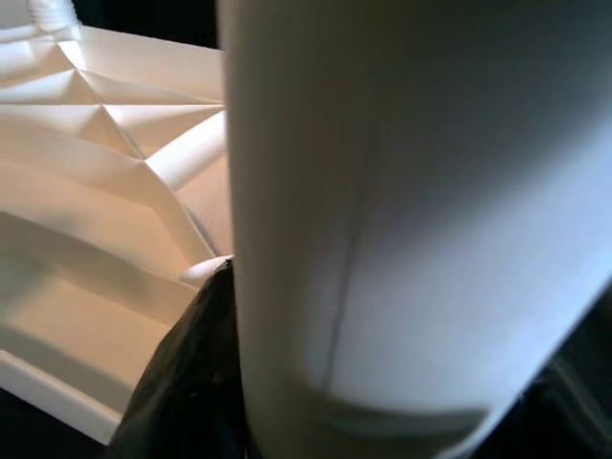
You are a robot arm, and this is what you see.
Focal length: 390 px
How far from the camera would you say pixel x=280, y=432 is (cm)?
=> 6.1 centimeters
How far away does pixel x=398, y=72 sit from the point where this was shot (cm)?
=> 4.4 centimeters
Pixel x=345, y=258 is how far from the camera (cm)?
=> 5.3 centimeters
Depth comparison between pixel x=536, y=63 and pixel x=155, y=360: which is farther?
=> pixel x=155, y=360
